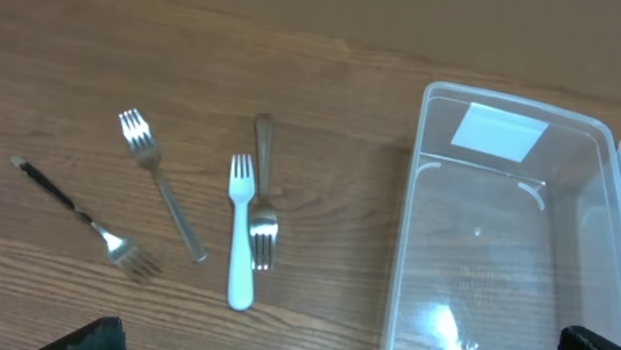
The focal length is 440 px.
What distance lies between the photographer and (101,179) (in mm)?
453

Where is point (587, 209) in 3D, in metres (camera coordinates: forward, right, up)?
(0.430, 0.284, -0.035)

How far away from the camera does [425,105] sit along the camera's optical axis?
1.331 ft

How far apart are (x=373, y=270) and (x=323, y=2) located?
345mm

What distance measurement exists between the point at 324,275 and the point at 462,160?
0.209 metres

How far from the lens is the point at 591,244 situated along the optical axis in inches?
16.04

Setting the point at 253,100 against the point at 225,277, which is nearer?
the point at 225,277

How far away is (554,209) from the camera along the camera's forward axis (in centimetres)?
46.6

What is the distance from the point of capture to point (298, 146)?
493 mm

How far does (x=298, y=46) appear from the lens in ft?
1.923

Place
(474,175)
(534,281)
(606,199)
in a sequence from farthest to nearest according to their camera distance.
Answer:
(474,175), (534,281), (606,199)

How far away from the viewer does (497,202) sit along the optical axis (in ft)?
1.533

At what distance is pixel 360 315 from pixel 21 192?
1.120 ft

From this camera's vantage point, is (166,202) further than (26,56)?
No

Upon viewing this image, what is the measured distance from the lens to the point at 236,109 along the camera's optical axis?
0.517m

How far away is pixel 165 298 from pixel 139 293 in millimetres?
23

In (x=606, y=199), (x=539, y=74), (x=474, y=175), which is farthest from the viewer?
(x=539, y=74)

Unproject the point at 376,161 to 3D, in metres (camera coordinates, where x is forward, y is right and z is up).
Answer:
(0.489, 0.074, 0.015)

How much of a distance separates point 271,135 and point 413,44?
9.25 inches

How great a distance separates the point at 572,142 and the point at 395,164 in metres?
0.181

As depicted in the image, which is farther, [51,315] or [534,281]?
[534,281]

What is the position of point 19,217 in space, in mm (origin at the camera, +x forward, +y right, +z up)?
(425, -267, -39)

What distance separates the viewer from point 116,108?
0.508 m
